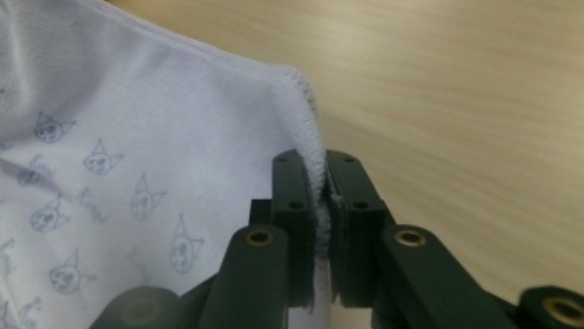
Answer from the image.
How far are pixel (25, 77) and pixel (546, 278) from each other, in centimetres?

29.7 centimetres

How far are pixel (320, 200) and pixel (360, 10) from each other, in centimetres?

27.8 centimetres

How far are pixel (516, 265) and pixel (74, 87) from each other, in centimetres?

26.3 centimetres

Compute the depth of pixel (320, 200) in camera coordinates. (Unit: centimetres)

9.8 centimetres

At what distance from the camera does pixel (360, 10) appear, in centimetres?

32.6 centimetres

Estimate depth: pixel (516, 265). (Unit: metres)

0.167 metres

